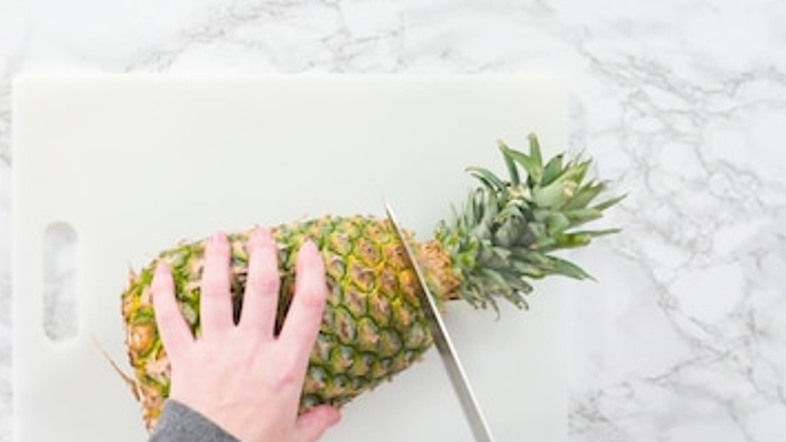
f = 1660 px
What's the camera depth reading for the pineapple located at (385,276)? Roughly 112.8 centimeters.
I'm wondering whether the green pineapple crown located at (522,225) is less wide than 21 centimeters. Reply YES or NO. YES.
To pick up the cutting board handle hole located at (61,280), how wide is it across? Probably around 2.4 centimeters.
